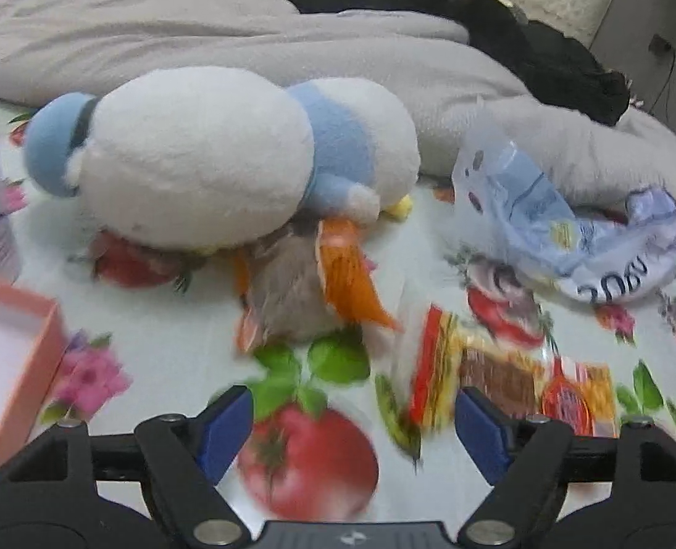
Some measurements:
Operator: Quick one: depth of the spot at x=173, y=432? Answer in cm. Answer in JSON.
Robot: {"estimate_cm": 9.6}
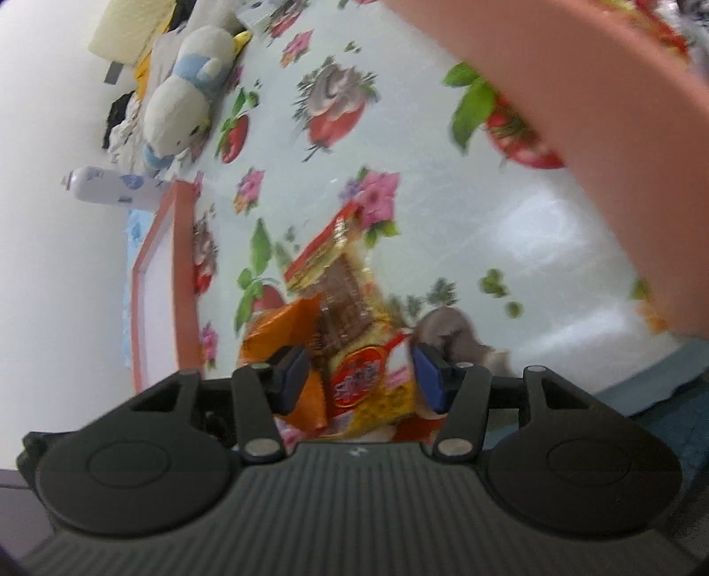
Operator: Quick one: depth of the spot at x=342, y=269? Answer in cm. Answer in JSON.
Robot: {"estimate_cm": 21.6}
